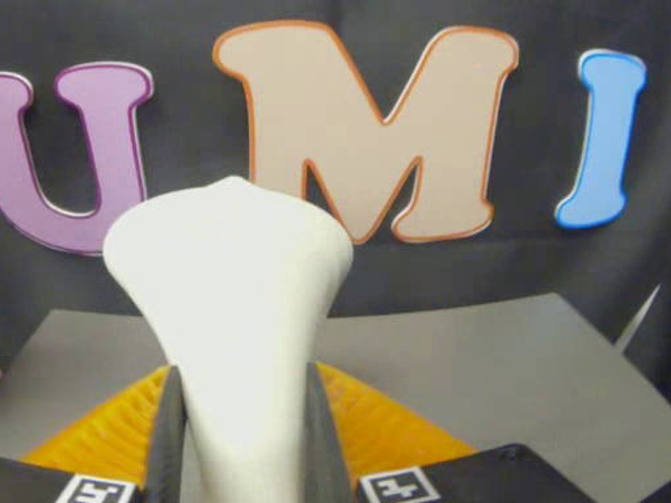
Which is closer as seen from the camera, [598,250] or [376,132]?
[376,132]

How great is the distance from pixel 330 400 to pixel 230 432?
0.033 metres

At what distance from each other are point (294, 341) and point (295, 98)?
354 mm

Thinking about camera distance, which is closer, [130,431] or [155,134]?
[130,431]

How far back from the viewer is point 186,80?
1.287ft

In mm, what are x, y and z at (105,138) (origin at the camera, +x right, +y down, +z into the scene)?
(-266, -147, 423)

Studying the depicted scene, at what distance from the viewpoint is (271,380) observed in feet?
0.429

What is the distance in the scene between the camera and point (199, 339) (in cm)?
13.5

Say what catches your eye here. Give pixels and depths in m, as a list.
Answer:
- grey tabletop (518,362): 0.384 m
- white garment steamer (233,322): 0.138 m

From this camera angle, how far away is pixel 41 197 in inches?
18.72

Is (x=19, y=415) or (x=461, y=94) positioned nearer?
(x=19, y=415)

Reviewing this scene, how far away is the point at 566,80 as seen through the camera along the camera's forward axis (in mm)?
448

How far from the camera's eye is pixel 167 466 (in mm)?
80

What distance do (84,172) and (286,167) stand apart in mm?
257

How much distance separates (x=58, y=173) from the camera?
1.467ft

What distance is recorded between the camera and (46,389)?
284 mm

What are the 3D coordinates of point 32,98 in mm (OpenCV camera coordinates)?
(-365, -204, 382)

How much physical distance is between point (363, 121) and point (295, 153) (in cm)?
8.7
